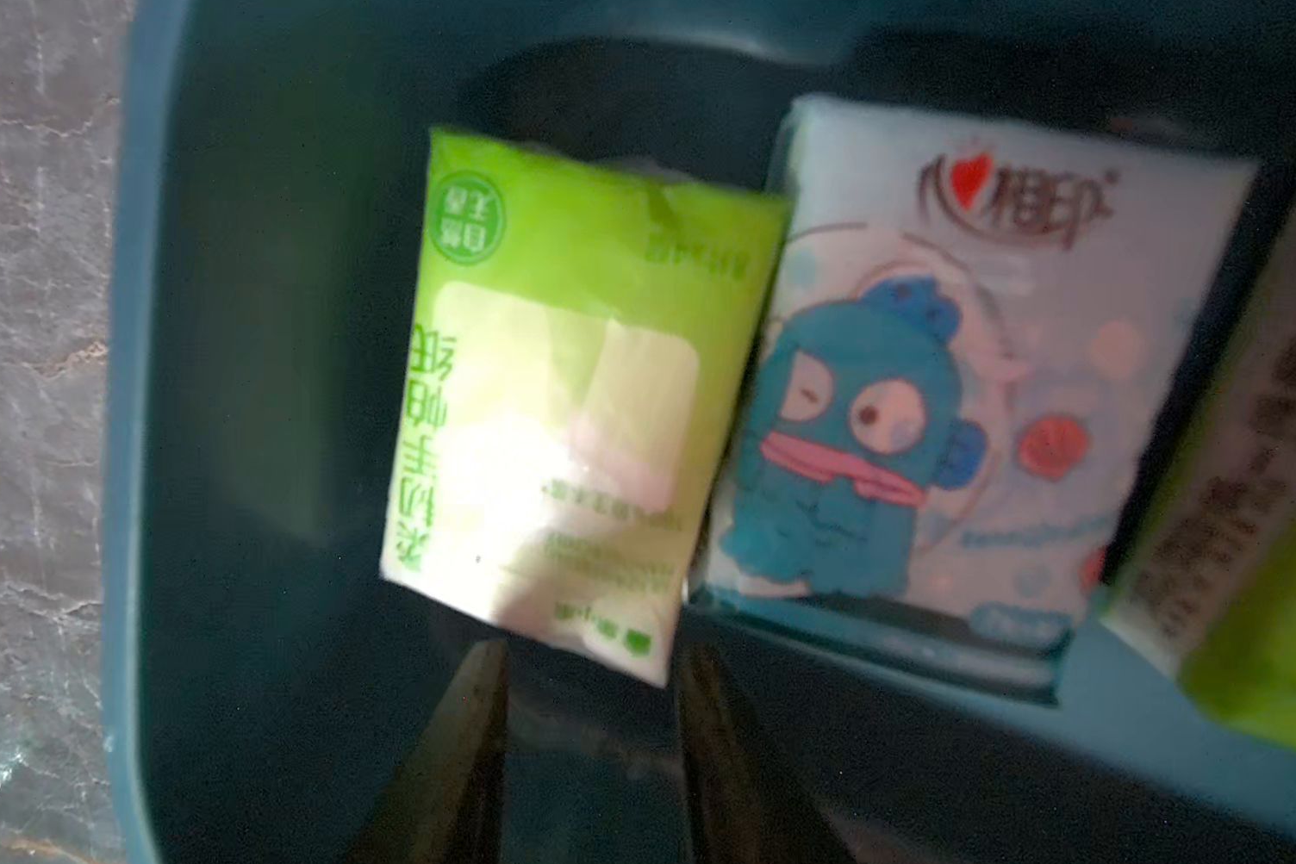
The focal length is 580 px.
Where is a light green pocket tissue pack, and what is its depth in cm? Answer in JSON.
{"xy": [565, 396], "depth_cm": 8.5}
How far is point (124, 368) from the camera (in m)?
0.062
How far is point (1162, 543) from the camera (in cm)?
8.2
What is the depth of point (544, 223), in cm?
8.0
